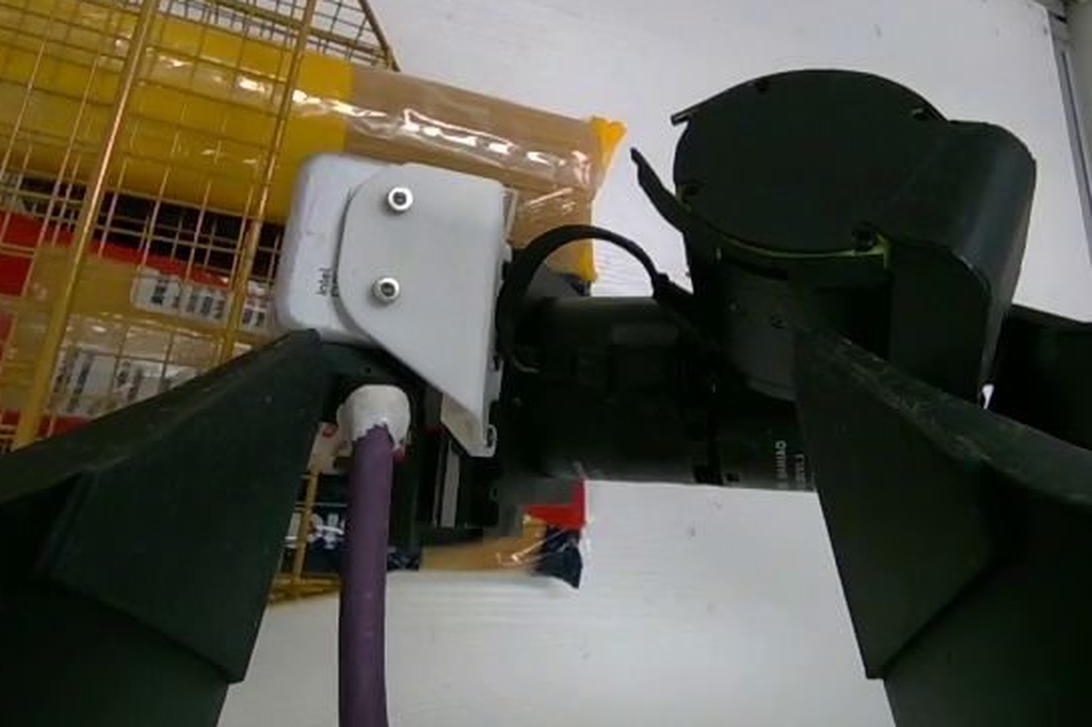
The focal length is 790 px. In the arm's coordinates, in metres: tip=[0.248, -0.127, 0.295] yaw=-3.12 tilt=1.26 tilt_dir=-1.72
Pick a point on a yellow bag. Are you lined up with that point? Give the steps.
Yellow bag: pixel (439, 129)
Going straight down, the gripper lands at: (313, 455)
Error right in the picture ≈ 0.023 m
Error up in the picture ≈ 0.133 m
Picture right, in the arm's axes = (cos(yaw), sin(yaw)) = (cos(-3.12), sin(-3.12)) = (-1.000, -0.022)
Picture up, in the arm's axes = (-sin(yaw), cos(yaw)) = (0.022, -1.000)
Move = error right × picture right + error up × picture up = 0.023 × (-1.000, -0.022) + 0.133 × (0.022, -1.000) = (-0.020, -0.134) m
Target = tip + move = (0.248, -0.127) + (-0.020, -0.134) = (0.228, -0.261) m
Distance to move = √((-0.020)² + (-0.134)²) = 0.135 m
Lined up (within 0.02 m)? 0.135 ≥ 0.02, so no
